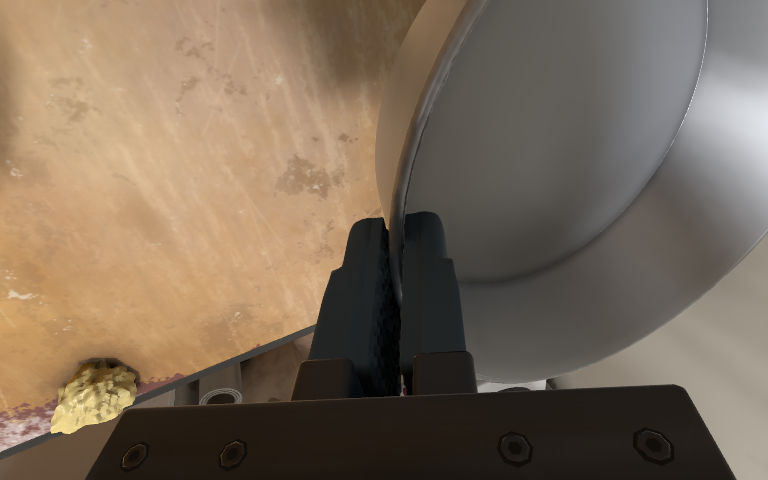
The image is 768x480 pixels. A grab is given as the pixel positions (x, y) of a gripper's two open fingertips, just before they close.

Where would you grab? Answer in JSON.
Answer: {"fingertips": [[41, 386], [152, 389]]}

